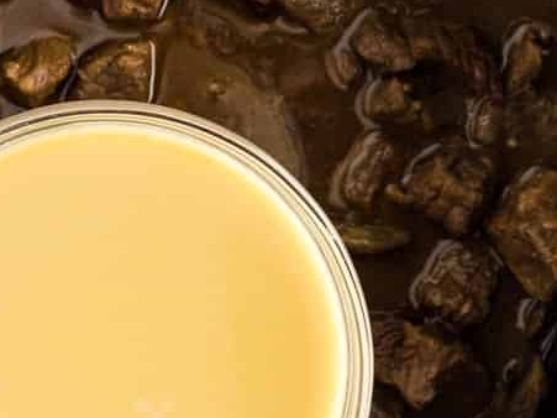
What depth does the camera see the beef stew in slow cooker at? Report lengths in millimeters.
634 mm
Say the depth of the point at (452, 3). Report lengths in millimeters.
640 mm
Next, the distance between the point at (38, 61) and the point at (452, 3). Report lengths in millimeters.
97 mm
Judging from the image, how far is the beef chunk at (540, 233) from the beef stew in slow cooker at (295, 19)? Report lengths in millimeters.
75 mm
Are the camera and the beef chunk at (540, 233) separated by more than 300 mm?
yes
The point at (500, 103) is how far from the camera? Report lengths in millimeters.
643 mm
Estimate how far the point at (500, 103) lies from the point at (509, 351) in the physical scene. Report lengths in millimeters.
58 mm
Tell me how far into the scene the point at (38, 61) sits, measured from the camera. Report lengths in millimeters.
631 mm
